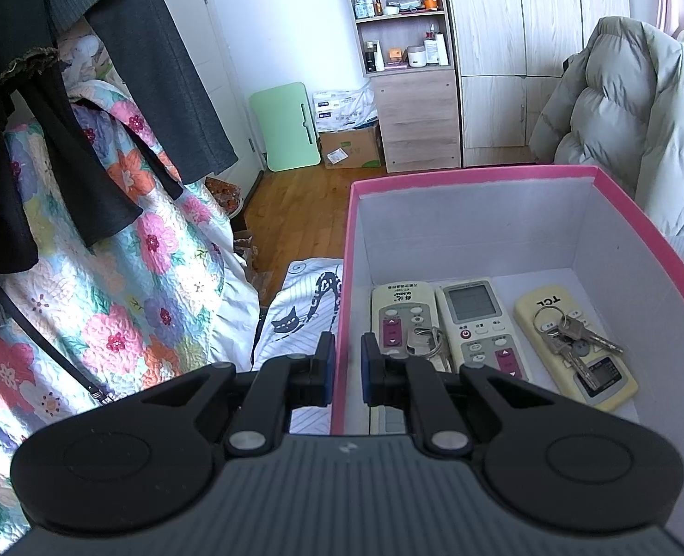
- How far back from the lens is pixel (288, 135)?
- Around 214.0 centimeters.
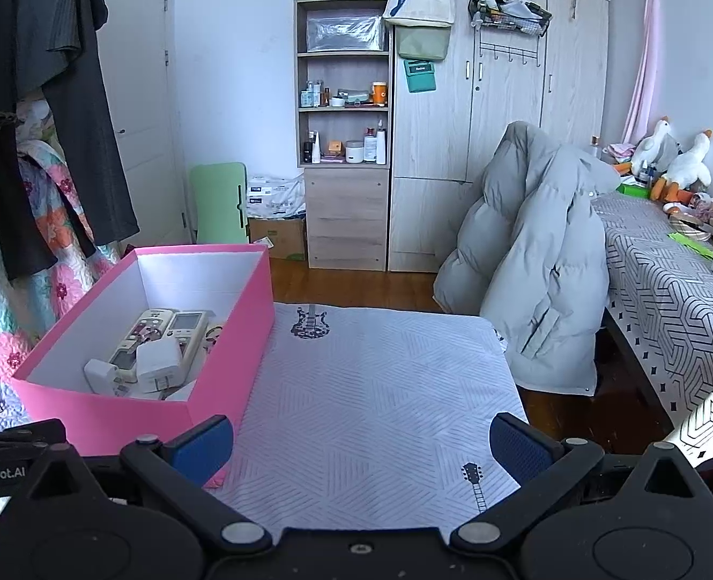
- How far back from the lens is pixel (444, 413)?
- Around 39.0 centimeters.
